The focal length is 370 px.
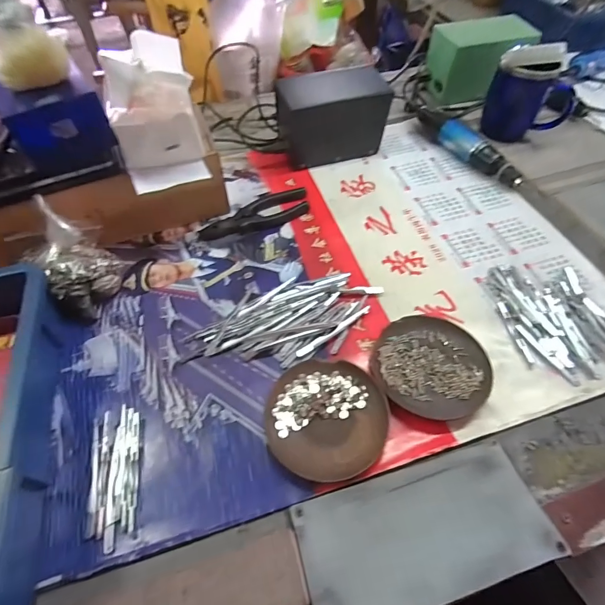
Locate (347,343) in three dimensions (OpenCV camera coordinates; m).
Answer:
(0.051, 0.045, 0.417)

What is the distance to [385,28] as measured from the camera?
1.740m

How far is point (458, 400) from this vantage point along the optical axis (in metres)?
0.363

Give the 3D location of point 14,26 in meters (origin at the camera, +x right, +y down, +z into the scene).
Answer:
(-0.285, -0.273, 0.370)

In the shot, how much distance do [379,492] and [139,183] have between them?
412 millimetres

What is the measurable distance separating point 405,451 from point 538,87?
1.979ft

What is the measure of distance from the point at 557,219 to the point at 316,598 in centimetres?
57.2

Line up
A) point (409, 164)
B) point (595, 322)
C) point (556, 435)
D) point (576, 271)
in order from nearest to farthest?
point (556, 435), point (595, 322), point (576, 271), point (409, 164)

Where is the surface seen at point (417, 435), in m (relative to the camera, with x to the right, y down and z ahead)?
(0.110, 0.127, 0.357)

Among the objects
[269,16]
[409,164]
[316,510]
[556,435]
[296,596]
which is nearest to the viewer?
[296,596]

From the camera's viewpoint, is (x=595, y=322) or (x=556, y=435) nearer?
(x=556, y=435)

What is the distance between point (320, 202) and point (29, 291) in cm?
37.8

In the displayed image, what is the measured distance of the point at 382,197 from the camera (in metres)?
0.565

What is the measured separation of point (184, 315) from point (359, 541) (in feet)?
0.965

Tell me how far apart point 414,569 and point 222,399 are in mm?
220

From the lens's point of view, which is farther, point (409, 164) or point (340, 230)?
point (409, 164)

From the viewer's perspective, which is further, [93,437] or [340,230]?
[340,230]

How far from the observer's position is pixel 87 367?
405mm

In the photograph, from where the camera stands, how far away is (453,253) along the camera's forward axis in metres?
0.496

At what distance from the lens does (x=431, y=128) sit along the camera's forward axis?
65.3cm

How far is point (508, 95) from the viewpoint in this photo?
60.6 centimetres

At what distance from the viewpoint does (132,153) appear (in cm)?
42.5

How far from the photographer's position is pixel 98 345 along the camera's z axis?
0.422 metres
